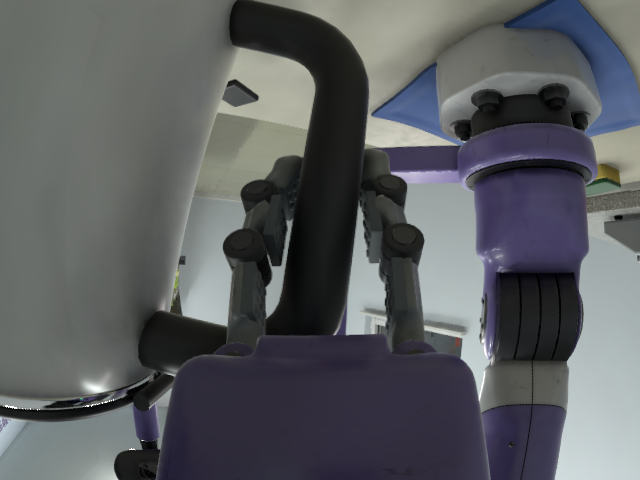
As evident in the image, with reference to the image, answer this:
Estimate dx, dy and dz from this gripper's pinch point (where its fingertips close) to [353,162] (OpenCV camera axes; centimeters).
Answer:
(0.9, -0.6, -1.8)

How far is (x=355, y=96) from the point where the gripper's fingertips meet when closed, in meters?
0.037

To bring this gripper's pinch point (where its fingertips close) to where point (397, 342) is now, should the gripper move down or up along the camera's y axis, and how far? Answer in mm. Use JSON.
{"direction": "down", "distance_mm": 47}

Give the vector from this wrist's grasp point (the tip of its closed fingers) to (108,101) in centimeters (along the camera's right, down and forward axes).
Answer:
(-6.4, -1.9, -5.4)

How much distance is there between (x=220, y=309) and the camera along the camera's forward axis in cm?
465.9

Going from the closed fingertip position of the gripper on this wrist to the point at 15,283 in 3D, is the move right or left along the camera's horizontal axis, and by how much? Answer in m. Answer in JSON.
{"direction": "left", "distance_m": 0.085}

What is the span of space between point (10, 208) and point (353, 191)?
0.108 meters

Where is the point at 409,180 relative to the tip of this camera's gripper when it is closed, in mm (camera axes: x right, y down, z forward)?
(81, -34, 162)

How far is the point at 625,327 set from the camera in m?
1.111

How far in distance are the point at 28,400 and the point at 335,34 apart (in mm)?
170

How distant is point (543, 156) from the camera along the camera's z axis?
0.168m

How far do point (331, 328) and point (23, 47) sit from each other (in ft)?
0.438

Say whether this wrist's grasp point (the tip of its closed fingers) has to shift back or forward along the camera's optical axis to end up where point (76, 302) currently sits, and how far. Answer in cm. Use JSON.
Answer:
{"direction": "back", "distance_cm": 5.4}

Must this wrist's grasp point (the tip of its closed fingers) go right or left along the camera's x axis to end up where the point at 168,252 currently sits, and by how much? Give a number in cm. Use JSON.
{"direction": "left", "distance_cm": 6.0}

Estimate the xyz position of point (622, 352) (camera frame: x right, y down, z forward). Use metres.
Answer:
(1.583, 0.589, 1.099)

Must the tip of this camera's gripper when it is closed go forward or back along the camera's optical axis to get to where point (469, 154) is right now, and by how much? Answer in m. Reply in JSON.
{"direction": "forward", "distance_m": 0.084}

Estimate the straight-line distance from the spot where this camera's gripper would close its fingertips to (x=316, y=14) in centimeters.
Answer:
14.9

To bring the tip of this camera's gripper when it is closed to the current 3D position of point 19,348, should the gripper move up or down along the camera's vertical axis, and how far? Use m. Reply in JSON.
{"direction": "down", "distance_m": 0.052}

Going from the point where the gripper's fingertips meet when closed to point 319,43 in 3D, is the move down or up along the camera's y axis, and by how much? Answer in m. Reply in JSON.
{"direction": "up", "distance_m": 0.057}

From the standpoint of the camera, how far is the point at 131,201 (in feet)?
0.291
